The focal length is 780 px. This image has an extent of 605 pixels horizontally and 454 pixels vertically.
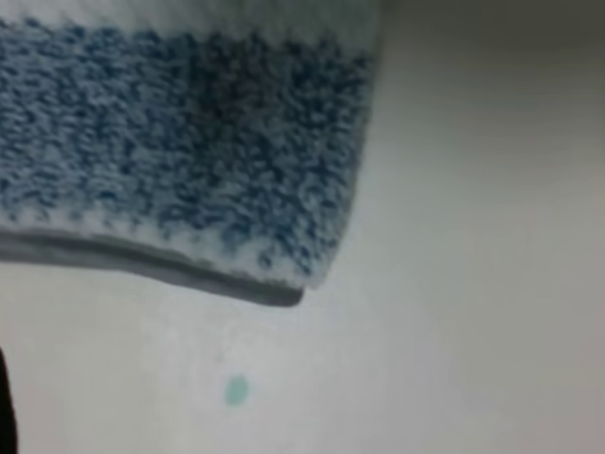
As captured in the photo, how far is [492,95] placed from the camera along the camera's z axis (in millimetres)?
179

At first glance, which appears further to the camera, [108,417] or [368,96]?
[108,417]

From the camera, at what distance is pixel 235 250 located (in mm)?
182

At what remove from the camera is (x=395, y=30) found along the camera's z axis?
0.177m

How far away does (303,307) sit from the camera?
0.198m

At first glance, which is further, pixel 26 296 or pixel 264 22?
pixel 26 296

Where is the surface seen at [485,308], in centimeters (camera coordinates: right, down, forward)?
(4.5, 2.0, 19.4)

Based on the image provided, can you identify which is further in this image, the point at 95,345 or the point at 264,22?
the point at 95,345

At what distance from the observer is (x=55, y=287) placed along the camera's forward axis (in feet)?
0.664

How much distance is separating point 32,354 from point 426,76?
0.125 m

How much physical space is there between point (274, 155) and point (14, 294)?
8.1 centimetres

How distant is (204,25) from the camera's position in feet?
0.569

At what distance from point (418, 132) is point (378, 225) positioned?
2.5 centimetres

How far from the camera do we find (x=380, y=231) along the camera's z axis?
19.1 centimetres

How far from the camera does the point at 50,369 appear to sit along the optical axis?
0.209m

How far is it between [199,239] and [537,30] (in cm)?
9.0

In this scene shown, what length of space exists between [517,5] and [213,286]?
0.095 meters

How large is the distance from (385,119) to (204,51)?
4.5 cm

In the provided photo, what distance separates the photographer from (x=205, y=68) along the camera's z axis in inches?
6.93

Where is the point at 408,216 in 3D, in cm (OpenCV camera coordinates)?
(2.6, -0.3, 18.9)

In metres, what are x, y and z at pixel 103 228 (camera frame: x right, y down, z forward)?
(-0.048, 0.000, 0.189)
